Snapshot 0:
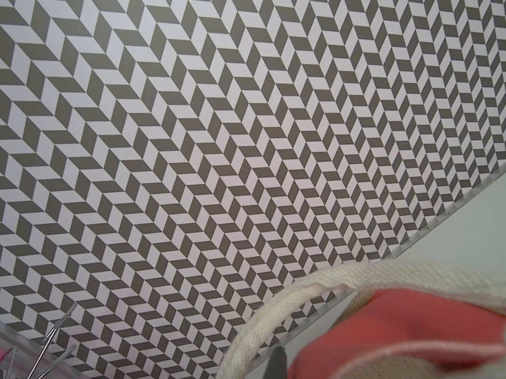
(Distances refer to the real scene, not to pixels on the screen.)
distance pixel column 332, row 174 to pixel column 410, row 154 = 6.4 inches.
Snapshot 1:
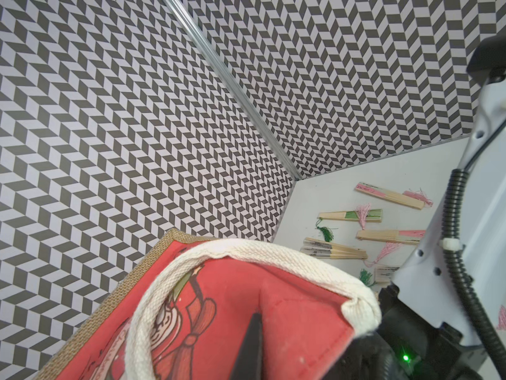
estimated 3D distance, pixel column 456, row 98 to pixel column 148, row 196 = 31.9 inches.
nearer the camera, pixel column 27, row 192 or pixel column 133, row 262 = Pixel column 27, row 192.
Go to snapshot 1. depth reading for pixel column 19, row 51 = 16.5 inches.
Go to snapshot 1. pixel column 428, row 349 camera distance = 6.2 inches.
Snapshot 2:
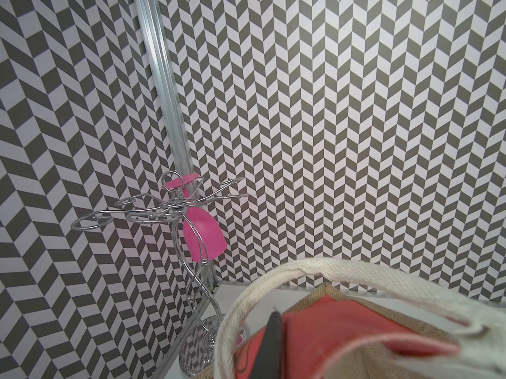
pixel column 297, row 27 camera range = 16.3 inches.
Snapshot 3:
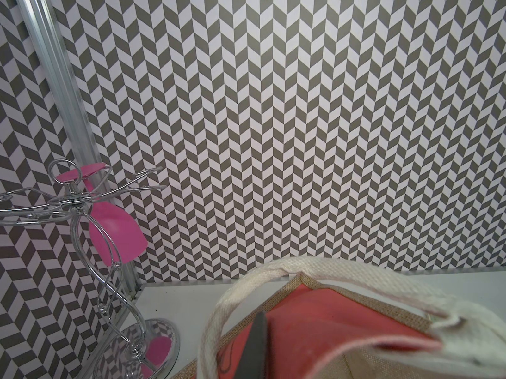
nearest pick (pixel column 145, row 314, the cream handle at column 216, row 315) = The cream handle at column 216, row 315.
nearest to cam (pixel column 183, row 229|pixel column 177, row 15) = Pixel column 177, row 15.
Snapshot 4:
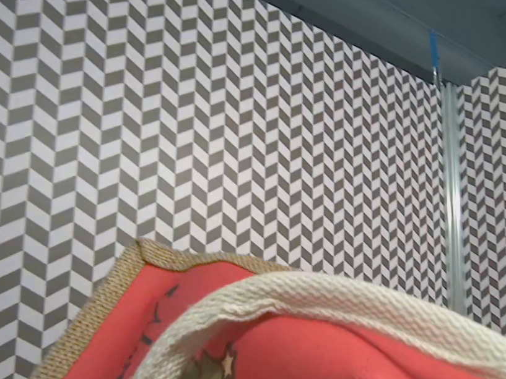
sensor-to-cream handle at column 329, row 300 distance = 4.6 inches.
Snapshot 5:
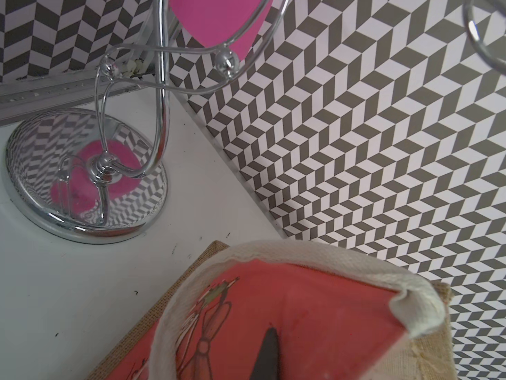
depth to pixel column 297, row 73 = 13.1 inches.
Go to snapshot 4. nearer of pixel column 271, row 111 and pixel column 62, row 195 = Pixel column 62, row 195.
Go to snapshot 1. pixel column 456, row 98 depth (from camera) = 21.2 inches.
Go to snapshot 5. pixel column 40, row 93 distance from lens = 12.7 inches.
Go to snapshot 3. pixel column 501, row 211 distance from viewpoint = 21.6 inches.
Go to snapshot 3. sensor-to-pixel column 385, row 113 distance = 18.2 inches.
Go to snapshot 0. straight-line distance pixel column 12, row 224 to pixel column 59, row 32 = 9.7 inches.
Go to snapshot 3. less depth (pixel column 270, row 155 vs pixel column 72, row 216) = Pixel column 72, row 216.
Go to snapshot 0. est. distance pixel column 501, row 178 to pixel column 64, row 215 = 31.0 inches.
